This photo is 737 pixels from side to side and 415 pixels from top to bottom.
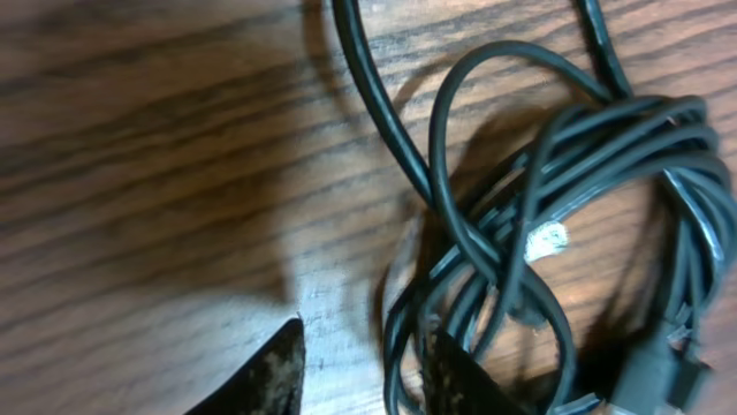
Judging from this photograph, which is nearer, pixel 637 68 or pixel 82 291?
pixel 82 291

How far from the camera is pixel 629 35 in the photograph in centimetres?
10.3

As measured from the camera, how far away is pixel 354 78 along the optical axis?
0.262 ft

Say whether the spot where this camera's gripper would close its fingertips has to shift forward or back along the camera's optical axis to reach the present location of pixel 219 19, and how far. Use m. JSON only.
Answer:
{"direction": "back", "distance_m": 0.020}

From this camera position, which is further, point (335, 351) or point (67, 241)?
point (335, 351)

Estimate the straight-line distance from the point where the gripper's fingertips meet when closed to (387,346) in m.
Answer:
0.017

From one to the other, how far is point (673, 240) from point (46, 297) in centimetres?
19.7

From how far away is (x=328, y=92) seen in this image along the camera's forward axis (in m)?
0.087

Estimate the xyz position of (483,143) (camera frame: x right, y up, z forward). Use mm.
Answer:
(31, 18, 103)

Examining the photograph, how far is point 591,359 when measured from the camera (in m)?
0.148

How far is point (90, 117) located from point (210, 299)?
50 millimetres

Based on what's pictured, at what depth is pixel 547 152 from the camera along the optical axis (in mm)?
91

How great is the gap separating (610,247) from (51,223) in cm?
16.4

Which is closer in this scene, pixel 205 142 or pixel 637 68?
pixel 205 142

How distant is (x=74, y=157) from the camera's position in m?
0.077

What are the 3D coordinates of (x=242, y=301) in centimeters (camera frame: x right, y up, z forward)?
(-3.4, -2.5, 9.9)

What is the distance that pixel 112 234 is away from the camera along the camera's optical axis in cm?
8.4

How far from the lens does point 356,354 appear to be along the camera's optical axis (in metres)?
0.117

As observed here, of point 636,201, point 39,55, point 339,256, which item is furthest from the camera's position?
point 636,201

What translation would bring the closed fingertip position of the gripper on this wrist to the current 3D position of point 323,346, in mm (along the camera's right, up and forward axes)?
(-13, -8, 17)

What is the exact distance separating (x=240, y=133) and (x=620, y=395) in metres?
0.157

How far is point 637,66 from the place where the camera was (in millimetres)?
108

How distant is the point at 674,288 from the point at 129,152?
17.5 cm

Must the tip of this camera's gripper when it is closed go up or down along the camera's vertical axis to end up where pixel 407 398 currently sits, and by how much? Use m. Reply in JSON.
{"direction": "down", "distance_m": 0.029}

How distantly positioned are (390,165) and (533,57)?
0.045 m

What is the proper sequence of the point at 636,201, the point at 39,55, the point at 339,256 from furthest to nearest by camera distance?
the point at 636,201 → the point at 339,256 → the point at 39,55

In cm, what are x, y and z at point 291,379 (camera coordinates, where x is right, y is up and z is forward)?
(-1.6, -3.6, 7.8)
